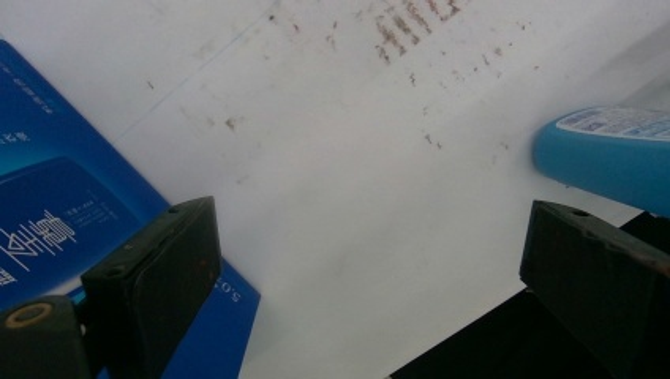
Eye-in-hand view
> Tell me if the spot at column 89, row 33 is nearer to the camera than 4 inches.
no
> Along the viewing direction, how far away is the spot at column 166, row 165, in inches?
9.9
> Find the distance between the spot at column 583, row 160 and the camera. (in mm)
219
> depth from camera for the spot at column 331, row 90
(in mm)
246
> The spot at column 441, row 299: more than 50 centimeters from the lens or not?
no
